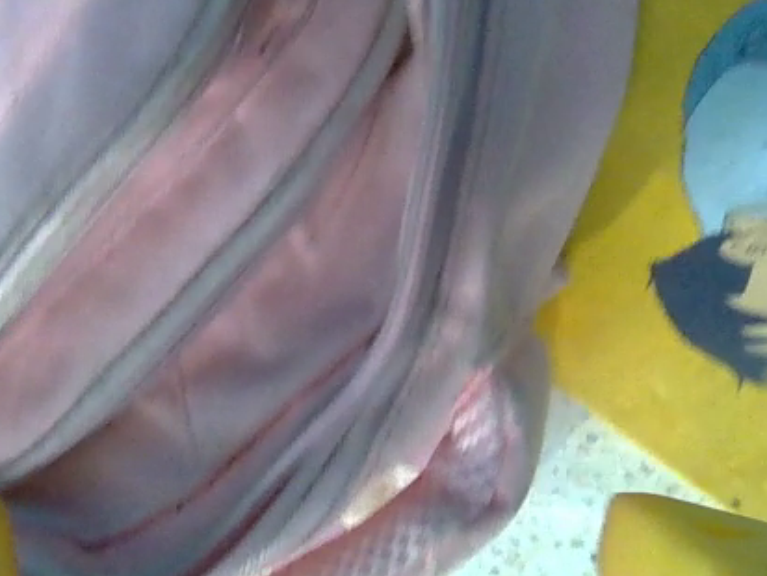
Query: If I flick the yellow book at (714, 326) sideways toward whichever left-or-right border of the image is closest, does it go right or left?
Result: right
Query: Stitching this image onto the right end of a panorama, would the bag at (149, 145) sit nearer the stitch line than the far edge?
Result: yes
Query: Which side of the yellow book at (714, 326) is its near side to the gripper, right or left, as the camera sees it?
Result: left
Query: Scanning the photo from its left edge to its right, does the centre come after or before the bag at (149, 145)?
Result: after
